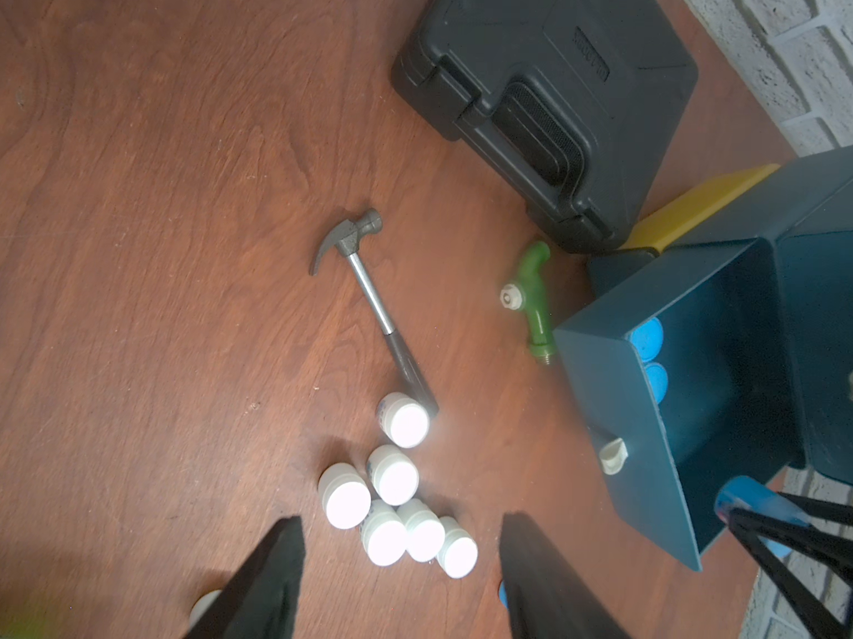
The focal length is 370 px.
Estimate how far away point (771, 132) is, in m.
0.499
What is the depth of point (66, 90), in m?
0.225
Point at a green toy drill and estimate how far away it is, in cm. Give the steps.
Location: (534, 302)
Edges: (502, 304), (547, 301)
Apparent span = √((547 − 502)² + (304 − 301)²) = 45 px
Physical span ≈ 4.2 cm
Distance = focal length × physical span ÷ apparent span = 370 × 4.2 ÷ 45 = 34.5 cm
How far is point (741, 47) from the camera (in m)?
0.466
